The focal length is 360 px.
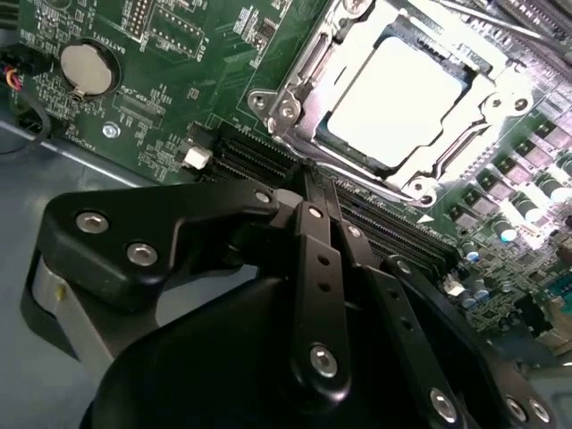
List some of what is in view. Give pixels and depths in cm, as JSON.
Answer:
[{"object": "cpu", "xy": [393, 102], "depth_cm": 14.2}, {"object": "metal-framed socket", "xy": [299, 89], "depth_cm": 14.4}]

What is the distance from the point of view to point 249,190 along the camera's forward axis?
116mm

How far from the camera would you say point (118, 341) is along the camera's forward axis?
0.220ft

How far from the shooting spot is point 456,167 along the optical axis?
0.165 meters

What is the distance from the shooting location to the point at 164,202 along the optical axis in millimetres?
91

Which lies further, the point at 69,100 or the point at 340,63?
the point at 69,100

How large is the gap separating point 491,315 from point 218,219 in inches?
8.21

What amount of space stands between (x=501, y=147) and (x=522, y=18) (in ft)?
0.175

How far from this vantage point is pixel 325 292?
83 millimetres

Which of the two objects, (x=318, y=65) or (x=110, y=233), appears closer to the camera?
(x=110, y=233)

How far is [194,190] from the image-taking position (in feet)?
0.335

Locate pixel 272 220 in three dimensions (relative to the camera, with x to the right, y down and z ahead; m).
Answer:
(-0.004, 0.003, 0.115)

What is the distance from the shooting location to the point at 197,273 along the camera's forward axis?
10.5 centimetres

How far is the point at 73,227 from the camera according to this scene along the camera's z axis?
0.071 metres

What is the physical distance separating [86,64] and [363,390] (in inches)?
5.98

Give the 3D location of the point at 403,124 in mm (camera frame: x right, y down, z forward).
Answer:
(50, -36, 148)

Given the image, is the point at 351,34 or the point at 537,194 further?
the point at 537,194

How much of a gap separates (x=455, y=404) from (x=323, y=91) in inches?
4.51
